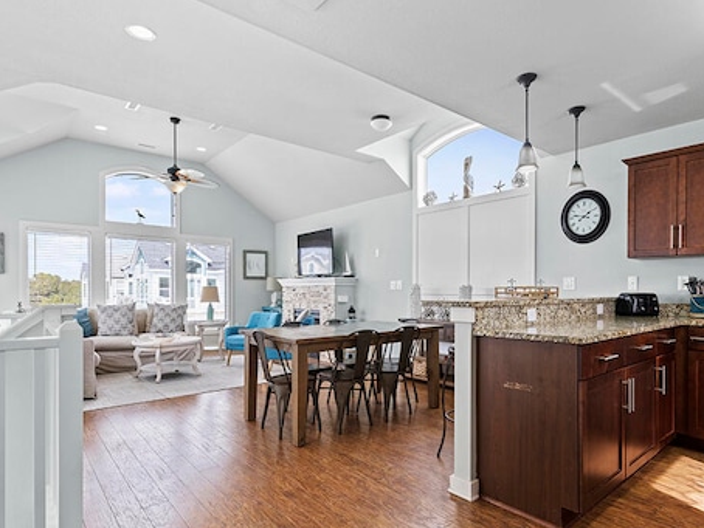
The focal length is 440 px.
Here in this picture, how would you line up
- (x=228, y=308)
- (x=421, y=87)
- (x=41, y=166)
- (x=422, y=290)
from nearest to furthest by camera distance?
(x=421, y=87) → (x=422, y=290) → (x=41, y=166) → (x=228, y=308)

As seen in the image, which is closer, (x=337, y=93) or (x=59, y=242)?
(x=337, y=93)

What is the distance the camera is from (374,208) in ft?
22.8

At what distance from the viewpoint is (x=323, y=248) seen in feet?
25.4

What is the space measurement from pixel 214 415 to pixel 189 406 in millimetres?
475

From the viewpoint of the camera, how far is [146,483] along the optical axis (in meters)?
2.51

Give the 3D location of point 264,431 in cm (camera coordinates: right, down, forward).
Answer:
(-70, 136, 346)

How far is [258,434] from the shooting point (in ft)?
11.1

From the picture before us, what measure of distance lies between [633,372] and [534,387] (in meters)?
0.77

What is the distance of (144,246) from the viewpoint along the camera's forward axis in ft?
26.4

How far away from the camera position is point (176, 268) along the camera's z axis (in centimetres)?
829

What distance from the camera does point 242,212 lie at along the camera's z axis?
914cm

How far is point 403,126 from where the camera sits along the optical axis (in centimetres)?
473

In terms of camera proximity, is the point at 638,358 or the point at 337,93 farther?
the point at 337,93

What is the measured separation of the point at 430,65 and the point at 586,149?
2224 millimetres

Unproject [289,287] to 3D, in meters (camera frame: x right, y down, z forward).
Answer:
(-1.15, 0.46, 8.24)

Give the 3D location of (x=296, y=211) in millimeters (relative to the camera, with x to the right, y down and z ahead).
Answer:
(-1031, -966, 8583)

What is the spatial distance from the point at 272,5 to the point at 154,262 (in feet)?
22.3

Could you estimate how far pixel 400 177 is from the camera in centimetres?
617

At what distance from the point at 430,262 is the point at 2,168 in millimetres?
6348

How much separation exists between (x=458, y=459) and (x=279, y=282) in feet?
21.8

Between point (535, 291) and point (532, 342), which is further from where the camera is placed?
point (535, 291)

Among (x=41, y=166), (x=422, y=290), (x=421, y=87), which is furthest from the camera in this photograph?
(x=41, y=166)
